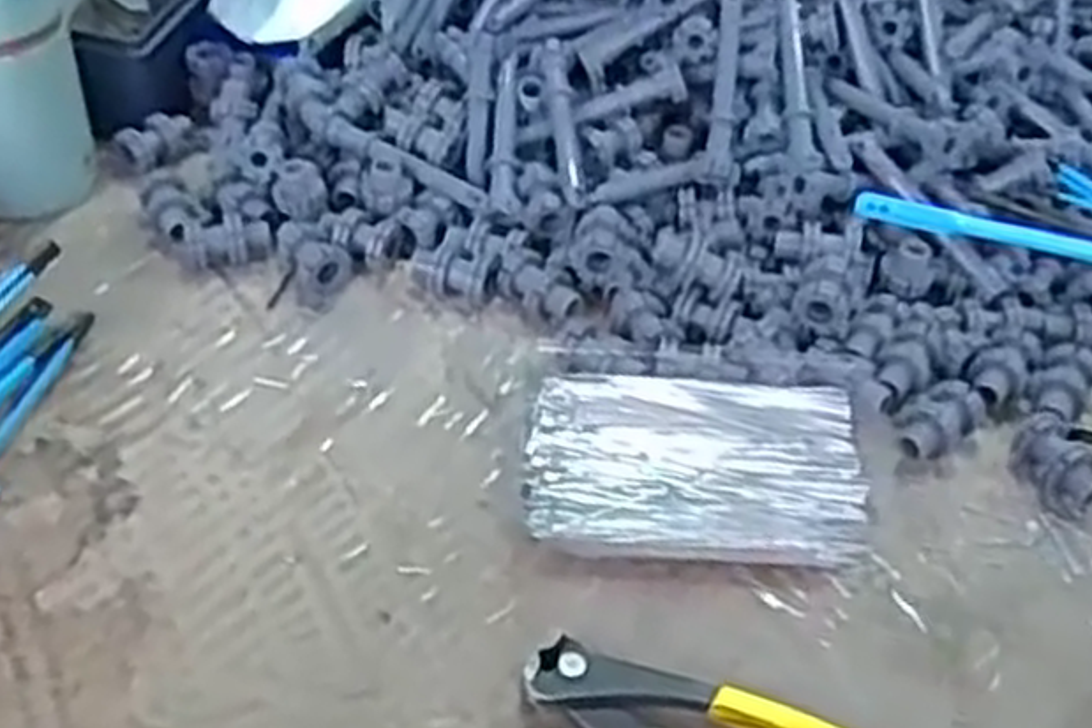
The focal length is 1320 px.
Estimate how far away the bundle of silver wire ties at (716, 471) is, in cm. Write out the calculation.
Edges: (522, 463), (868, 482)
Physical size ≈ 13.8 cm
Apparent size = √((868 − 522)² + (482 − 463)²) = 347 px
Distance from the camera = focal length × physical size / apparent size = 1320 × 13.8 / 347 = 52.5 cm
